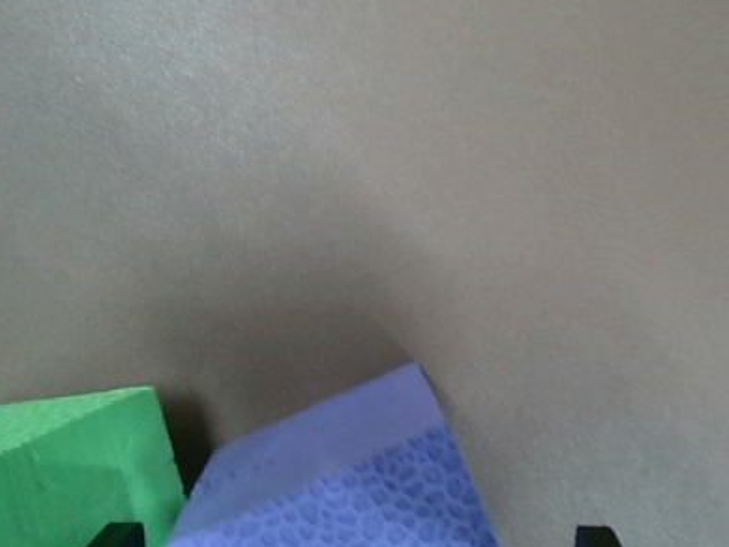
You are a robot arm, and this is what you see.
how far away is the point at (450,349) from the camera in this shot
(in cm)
19.9 centimetres.
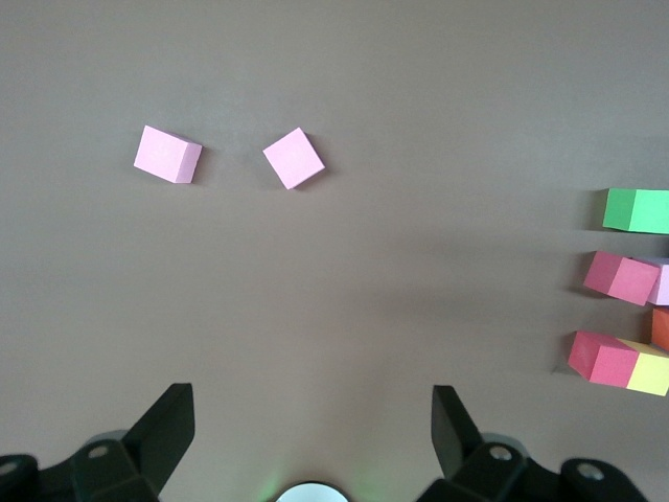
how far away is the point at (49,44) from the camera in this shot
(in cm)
59.3 centimetres.
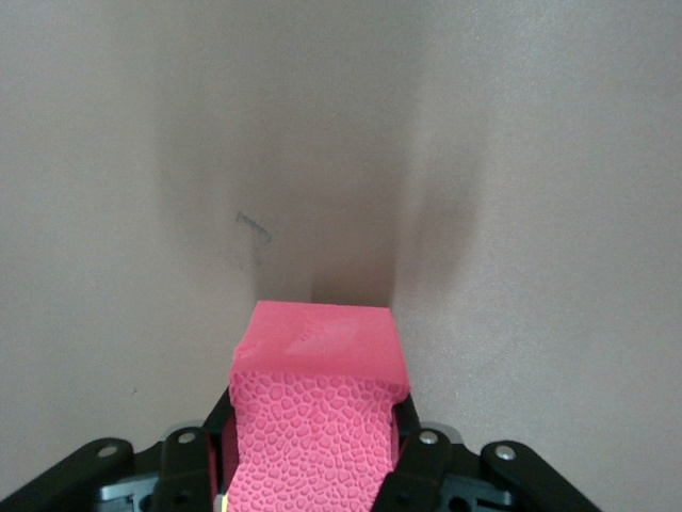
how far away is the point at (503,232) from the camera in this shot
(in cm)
17.8 centimetres.
